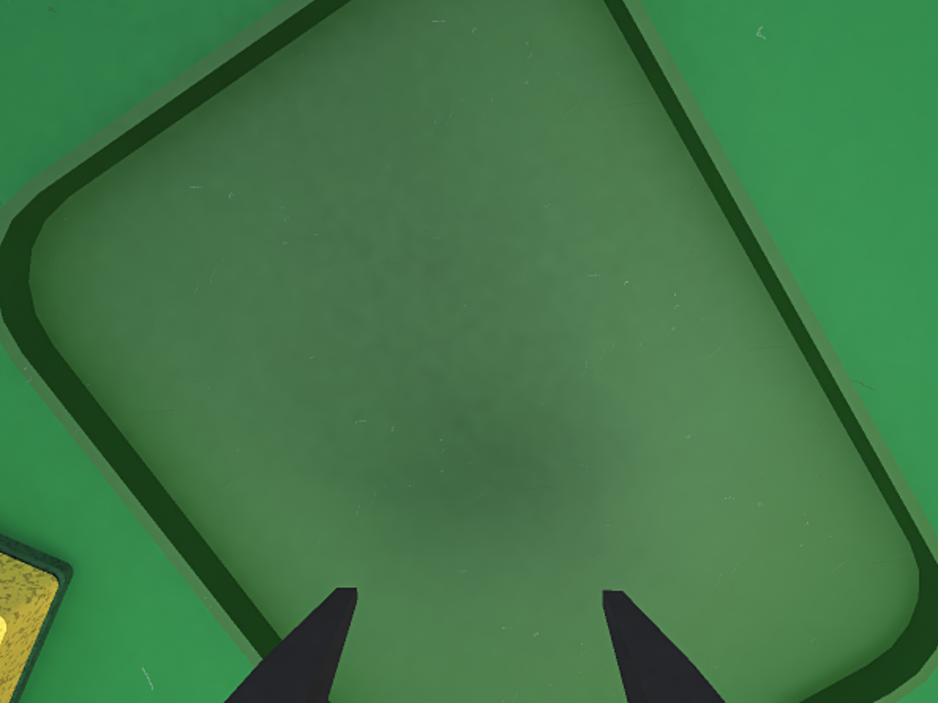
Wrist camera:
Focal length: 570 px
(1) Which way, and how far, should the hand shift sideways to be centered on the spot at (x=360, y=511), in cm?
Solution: Left 4.0 cm
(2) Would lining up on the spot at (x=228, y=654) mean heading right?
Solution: No
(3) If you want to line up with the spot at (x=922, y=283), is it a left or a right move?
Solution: Right
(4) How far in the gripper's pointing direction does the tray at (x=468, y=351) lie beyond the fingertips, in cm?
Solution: 3.8 cm
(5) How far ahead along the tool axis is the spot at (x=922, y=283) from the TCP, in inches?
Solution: 1.6 in
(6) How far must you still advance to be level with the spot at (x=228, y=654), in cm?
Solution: 4.2 cm
